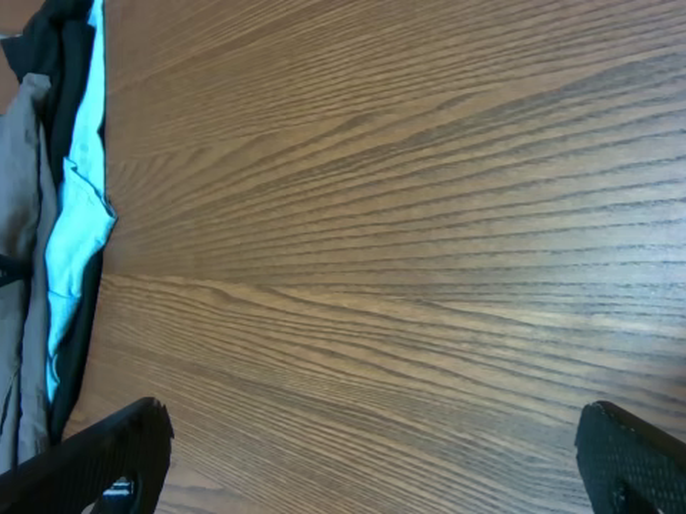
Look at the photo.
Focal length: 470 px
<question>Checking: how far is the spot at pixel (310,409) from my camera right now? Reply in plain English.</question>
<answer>It's 32.3 cm away.</answer>
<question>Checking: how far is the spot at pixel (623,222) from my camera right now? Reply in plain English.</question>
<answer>It's 20.6 cm away.</answer>
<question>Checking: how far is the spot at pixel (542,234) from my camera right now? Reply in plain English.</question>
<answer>It's 22.9 cm away.</answer>
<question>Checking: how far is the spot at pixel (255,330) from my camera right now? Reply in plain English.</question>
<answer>It's 36.6 cm away.</answer>
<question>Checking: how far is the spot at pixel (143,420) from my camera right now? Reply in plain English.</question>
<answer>It's 8.7 cm away.</answer>
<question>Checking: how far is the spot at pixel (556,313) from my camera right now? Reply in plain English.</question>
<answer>It's 22.3 cm away.</answer>
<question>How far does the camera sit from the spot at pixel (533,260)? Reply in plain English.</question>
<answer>23.2 cm.</answer>
